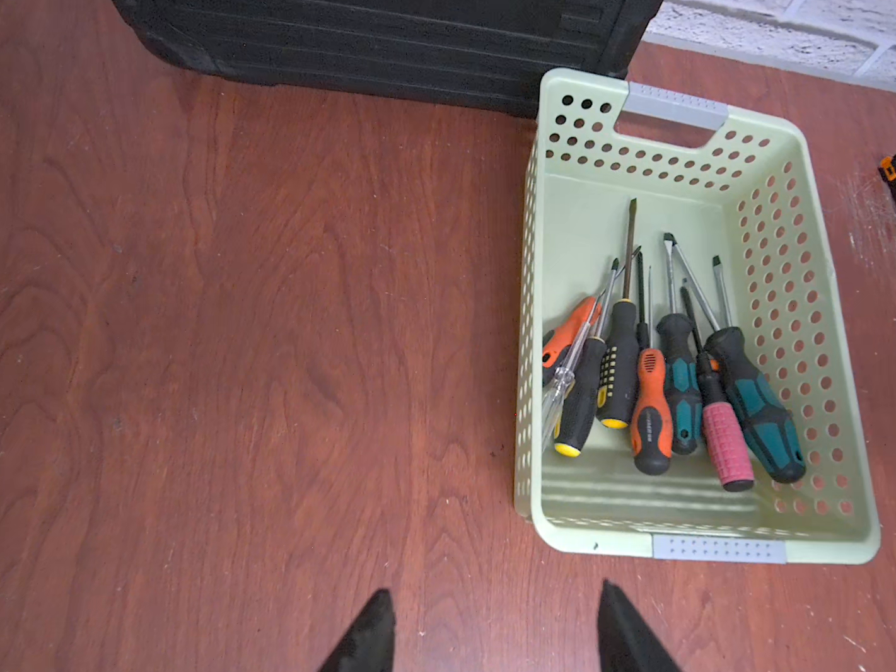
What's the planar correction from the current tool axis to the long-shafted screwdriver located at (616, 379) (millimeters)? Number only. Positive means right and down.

+84, +67

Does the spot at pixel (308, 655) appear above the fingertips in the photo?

no

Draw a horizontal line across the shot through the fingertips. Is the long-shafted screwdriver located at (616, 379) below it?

no

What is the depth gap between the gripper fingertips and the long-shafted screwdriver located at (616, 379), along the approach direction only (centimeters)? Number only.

20.6

